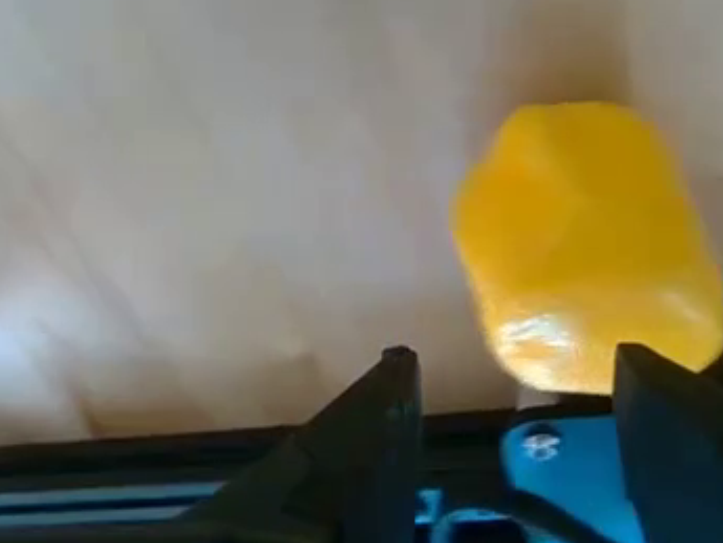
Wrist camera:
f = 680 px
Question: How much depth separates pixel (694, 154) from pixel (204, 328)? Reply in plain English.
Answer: Pixel (204, 328) sits 6.3 cm further back.

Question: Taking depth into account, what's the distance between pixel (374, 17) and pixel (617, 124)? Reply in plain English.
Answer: Estimated: 5.1 cm.

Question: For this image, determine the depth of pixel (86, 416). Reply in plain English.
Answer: The camera is 23.7 cm from pixel (86, 416).

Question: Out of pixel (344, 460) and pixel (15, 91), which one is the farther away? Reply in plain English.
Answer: Pixel (15, 91) is more distant.

